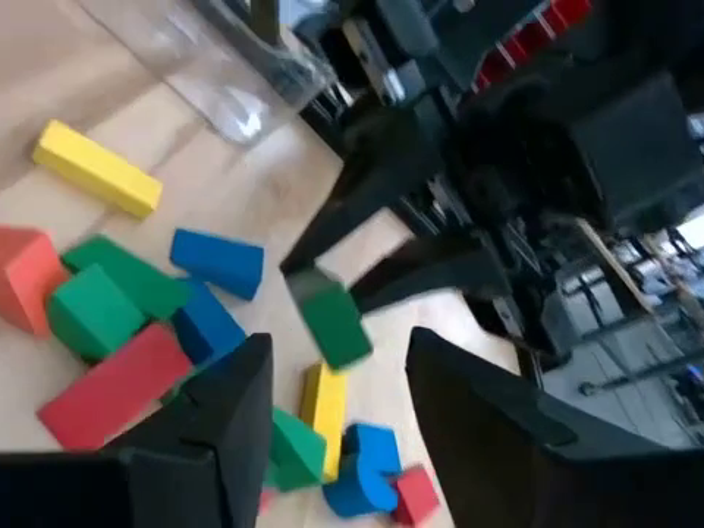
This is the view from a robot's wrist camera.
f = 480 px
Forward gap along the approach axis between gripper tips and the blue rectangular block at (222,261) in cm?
19.9 centimetres.

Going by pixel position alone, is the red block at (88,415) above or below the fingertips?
Below.

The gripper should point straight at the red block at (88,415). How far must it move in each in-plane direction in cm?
Left: 10.3 centimetres, then down: 8.0 centimetres.

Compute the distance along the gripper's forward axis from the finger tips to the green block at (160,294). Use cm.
13.7 centimetres.

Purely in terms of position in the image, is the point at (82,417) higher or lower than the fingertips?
Lower.

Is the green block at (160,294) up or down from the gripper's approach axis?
Down.

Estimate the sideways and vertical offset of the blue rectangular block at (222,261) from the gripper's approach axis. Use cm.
Left: 6.0 centimetres, then down: 5.2 centimetres.

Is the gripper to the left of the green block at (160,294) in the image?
No.

